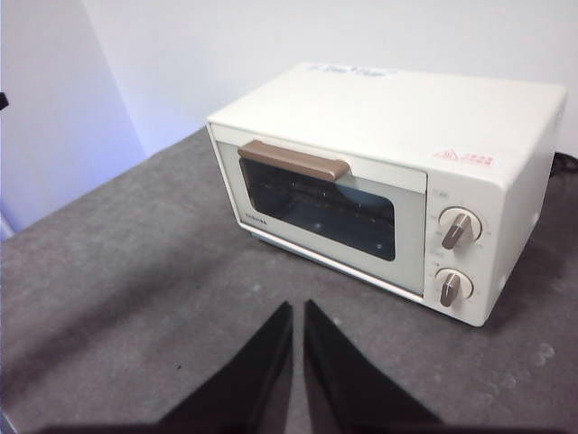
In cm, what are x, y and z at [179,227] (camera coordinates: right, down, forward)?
(-19.5, 1.9, 68.0)

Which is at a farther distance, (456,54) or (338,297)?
(456,54)

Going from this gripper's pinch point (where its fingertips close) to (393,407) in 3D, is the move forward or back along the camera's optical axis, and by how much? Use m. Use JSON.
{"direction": "back", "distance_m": 0.053}

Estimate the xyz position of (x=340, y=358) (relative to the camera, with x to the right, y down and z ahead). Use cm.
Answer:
(0.9, 3.0, 8.6)

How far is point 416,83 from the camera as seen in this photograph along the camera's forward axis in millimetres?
490

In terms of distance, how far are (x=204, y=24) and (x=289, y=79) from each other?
1.598ft

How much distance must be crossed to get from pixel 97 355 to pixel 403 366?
1.181ft

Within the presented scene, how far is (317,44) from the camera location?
812 mm

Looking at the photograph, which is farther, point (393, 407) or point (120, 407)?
point (120, 407)

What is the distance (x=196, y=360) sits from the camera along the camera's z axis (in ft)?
1.546

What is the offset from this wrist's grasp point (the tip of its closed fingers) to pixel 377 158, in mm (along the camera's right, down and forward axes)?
(74, -82, 253)

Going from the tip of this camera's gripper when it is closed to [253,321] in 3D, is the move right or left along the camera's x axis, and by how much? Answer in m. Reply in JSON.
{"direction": "left", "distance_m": 0.054}

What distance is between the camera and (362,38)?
75.4 cm

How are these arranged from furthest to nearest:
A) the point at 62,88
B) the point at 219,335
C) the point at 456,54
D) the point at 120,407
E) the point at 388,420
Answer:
1. the point at 62,88
2. the point at 456,54
3. the point at 219,335
4. the point at 120,407
5. the point at 388,420

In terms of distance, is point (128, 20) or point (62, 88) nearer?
point (128, 20)

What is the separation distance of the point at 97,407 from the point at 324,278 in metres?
0.298

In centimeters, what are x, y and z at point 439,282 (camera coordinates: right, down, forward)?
(14.6, 6.8, 41.6)

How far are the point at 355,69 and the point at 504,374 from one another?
412 mm

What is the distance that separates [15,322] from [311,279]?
411 millimetres

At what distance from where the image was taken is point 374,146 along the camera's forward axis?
0.386 metres

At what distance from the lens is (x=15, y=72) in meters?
1.123

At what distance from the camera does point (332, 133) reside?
42.2 cm

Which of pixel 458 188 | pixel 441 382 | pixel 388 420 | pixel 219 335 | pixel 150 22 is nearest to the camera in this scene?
pixel 388 420

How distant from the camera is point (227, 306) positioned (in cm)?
52.9

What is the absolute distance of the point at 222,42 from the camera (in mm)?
942

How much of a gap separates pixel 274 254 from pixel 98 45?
0.999 m

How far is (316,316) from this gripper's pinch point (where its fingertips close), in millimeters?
16
